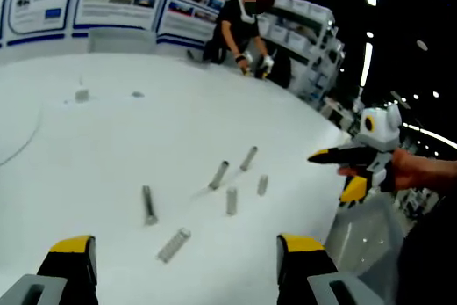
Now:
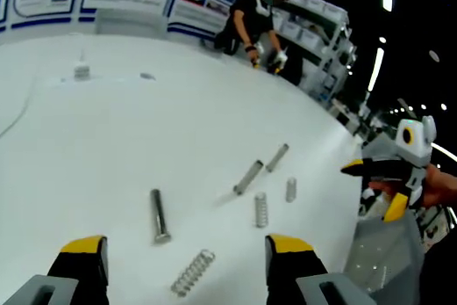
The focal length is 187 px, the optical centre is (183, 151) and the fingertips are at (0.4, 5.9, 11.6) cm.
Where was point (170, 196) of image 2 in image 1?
[158, 190]
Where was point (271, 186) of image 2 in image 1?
[244, 182]
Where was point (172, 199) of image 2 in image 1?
[159, 193]
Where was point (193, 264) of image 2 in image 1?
[174, 238]
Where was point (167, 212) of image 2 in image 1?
[155, 202]
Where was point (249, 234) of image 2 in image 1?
[221, 219]
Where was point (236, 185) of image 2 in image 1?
[211, 182]
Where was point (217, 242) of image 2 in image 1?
[193, 224]
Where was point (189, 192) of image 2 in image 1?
[172, 188]
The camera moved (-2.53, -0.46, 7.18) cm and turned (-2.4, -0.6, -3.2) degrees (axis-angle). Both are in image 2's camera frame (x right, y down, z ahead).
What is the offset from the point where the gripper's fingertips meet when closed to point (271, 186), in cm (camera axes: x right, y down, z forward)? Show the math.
In image 1: (244, 182)
Lens distortion: too large to triangulate
Depth by eye ≈ 28.1 cm
Right of the camera ≈ 14.5 cm
Down from the camera ≈ 5.9 cm
From the fingertips = (right, down, depth) - fingertips = (14.5, 5.9, 28.1) - (0.4, 5.9, 11.6) = (14.1, 0.0, 16.5) cm
Would the fingertips close on that exact spot? no
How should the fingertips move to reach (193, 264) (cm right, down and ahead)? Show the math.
In image 1: (174, 238)
Lens distortion: too large to triangulate
Depth by eye ≈ 15.9 cm
Right of the camera ≈ 0.9 cm
Down from the camera ≈ 11.1 cm
From the fingertips = (right, down, depth) - fingertips = (0.9, 11.1, 15.9) - (0.4, 5.9, 11.6) = (0.5, 5.2, 4.3) cm
Would the fingertips close on that exact spot? no
